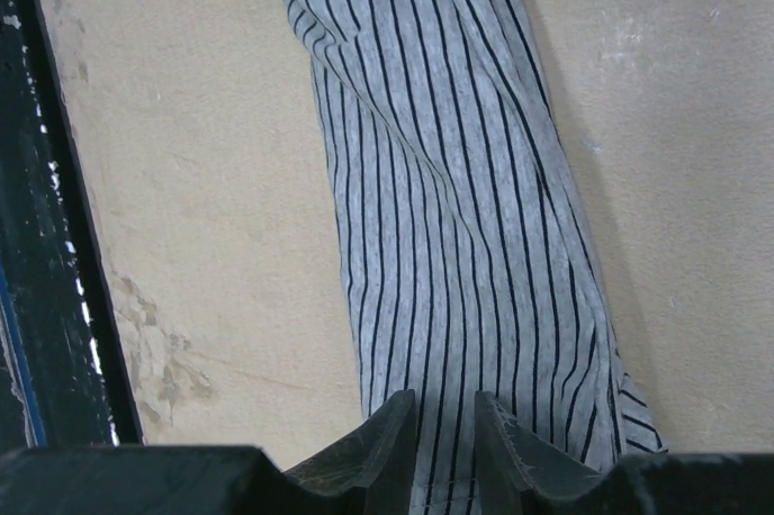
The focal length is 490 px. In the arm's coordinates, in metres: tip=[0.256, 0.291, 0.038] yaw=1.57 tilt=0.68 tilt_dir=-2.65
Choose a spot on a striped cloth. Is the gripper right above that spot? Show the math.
Striped cloth: at (471, 278)
Where the gripper would land: (459, 378)
Offset right in the image ≈ 0.003 m
Offset up in the image ≈ 0.033 m
Image right, in the arm's axes = (cos(yaw), sin(yaw)) = (cos(1.57), sin(1.57)) = (0.001, 1.000)
Image up, in the arm's axes = (-sin(yaw), cos(yaw)) = (-1.000, 0.001)
Move = offset right × image right + offset up × image up = 0.003 × (0.001, 1.000) + 0.033 × (-1.000, 0.001) = (-0.033, 0.003) m
Goal = tip + move = (0.256, 0.291) + (-0.033, 0.003) = (0.223, 0.294) m
Distance to move = √((-0.033)² + 0.003²) = 0.033 m
Lined up (within 0.02 m)? 0.033 ≥ 0.02, so no
